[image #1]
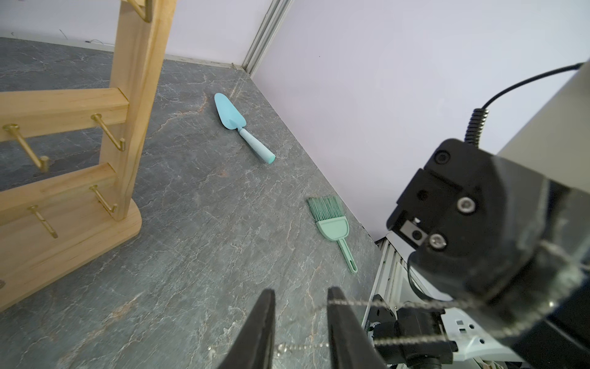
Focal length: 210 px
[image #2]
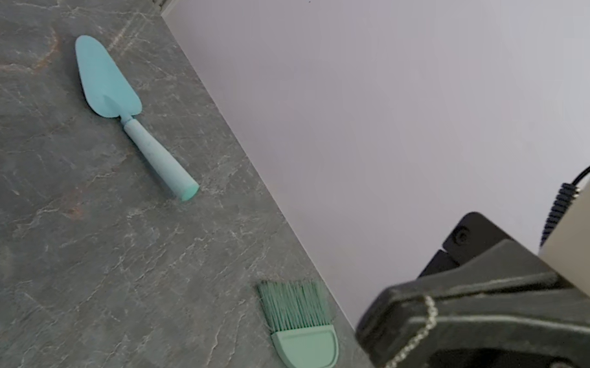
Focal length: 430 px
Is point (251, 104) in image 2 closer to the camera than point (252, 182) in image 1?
no

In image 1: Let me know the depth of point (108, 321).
219 mm

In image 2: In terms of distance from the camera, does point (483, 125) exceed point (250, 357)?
yes

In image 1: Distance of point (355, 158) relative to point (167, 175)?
501 mm

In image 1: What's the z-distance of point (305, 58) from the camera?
640 mm

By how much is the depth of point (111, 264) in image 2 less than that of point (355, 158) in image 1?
246 mm

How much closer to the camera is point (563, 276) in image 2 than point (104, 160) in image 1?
87 mm

